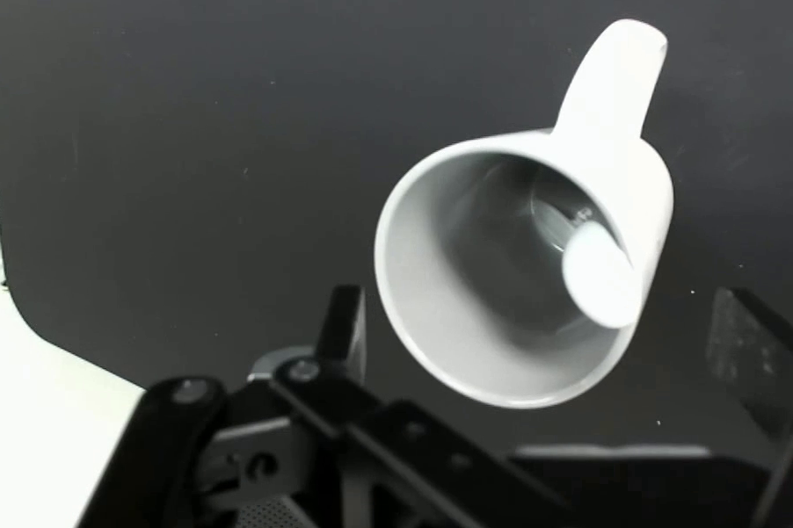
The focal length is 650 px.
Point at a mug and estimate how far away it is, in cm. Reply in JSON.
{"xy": [524, 220], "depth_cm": 30.3}
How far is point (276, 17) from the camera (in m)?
0.367
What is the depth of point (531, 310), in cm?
26.1
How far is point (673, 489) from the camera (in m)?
0.089
